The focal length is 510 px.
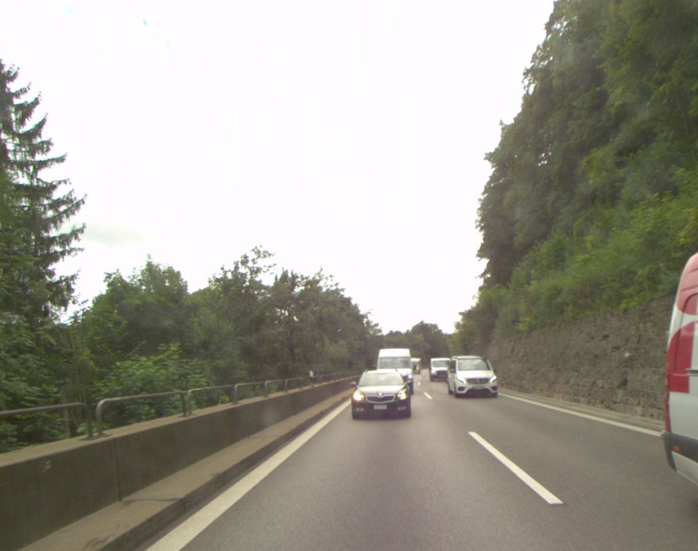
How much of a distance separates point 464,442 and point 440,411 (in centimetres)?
671

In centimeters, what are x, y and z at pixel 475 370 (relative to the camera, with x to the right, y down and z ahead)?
(626, 469, 2415)

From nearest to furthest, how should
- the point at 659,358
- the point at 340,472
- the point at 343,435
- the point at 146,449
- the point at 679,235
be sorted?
the point at 659,358 < the point at 146,449 < the point at 340,472 < the point at 343,435 < the point at 679,235

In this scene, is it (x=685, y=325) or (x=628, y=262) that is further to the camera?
(x=628, y=262)

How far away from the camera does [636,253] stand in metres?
15.3

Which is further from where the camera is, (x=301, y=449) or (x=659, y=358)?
(x=301, y=449)

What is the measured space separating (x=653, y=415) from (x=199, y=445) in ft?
20.9

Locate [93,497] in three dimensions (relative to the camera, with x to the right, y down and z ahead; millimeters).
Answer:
(-2568, 2237, 5051)

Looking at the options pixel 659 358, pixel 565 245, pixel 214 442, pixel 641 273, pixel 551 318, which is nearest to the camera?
pixel 659 358

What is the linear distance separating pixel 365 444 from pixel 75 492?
6.62m

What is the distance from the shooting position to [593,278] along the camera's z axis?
19.1m

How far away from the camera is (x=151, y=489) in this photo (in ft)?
20.2

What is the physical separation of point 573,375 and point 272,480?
1379cm

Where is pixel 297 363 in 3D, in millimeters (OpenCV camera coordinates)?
(-3605, 6386, 36145)

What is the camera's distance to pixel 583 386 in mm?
16297

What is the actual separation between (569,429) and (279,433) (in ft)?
22.6

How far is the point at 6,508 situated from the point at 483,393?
23.3 meters

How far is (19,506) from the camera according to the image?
4108 millimetres

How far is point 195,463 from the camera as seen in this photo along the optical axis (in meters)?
7.52

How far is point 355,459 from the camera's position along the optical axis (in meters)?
8.70

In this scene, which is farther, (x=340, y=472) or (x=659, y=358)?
(x=340, y=472)

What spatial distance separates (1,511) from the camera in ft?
12.9

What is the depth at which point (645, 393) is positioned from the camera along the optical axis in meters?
4.98
